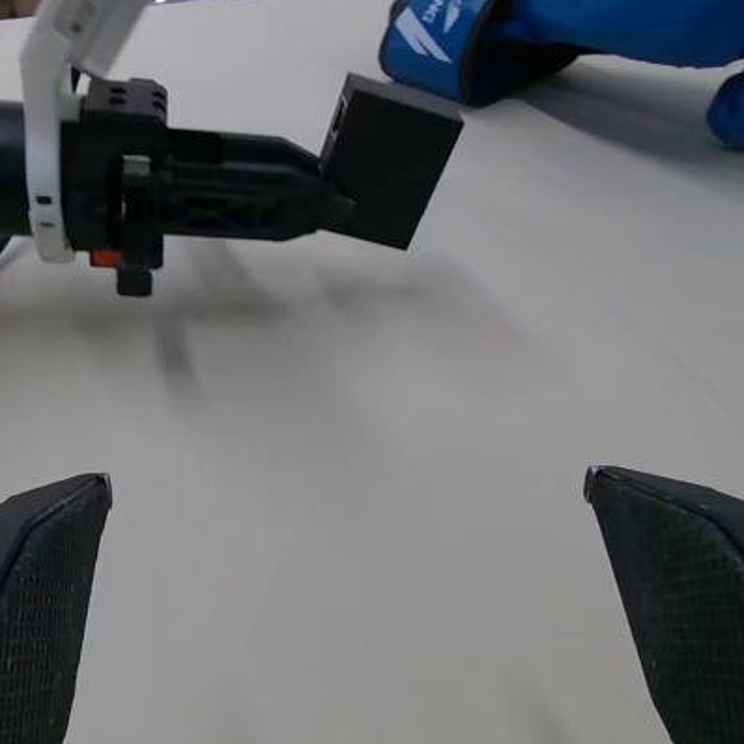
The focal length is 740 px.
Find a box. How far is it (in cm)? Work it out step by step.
Pixel: (399, 157)
Edge pixels: (357, 236), (407, 93)
Apparent size = sqrt((407 - 357)^2 + (236 - 93)^2) = 151 px
Physical size: about 5.7 cm
Distance from the camera = focal length * physical size / apparent size = 740 * 5.7 / 151 = 27.9 cm
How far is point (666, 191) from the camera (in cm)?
41.7
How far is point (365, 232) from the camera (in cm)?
30.3
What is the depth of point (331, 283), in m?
0.329
